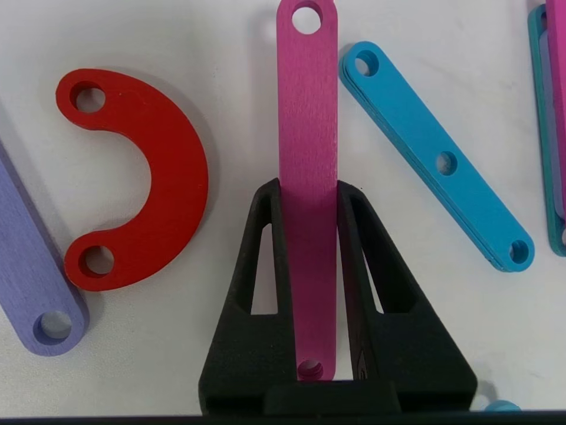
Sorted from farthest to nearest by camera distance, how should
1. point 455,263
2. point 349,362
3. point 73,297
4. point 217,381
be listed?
point 455,263
point 349,362
point 73,297
point 217,381

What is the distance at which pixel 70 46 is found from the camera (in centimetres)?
12.4

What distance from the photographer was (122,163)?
0.414 feet

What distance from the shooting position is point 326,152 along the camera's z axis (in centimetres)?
11.8

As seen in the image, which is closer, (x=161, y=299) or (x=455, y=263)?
(x=161, y=299)

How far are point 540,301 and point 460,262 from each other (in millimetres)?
48

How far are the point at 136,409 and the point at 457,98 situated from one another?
174 mm

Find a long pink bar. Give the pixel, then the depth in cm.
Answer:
(308, 111), 11.5 cm

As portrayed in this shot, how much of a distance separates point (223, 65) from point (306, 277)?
0.081 meters

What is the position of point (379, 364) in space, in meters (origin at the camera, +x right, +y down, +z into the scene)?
(0.018, 0.027, 0.069)

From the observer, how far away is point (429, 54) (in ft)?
0.532

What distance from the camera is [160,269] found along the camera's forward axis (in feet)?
0.403

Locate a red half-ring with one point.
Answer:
(168, 177)

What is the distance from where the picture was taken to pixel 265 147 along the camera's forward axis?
0.140m

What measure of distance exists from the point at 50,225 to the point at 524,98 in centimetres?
20.2

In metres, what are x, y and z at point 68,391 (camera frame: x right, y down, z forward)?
(-0.068, 0.056, 0.119)

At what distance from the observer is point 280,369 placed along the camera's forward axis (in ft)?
0.224

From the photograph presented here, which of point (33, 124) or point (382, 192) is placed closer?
point (33, 124)

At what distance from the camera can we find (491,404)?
15.9 centimetres
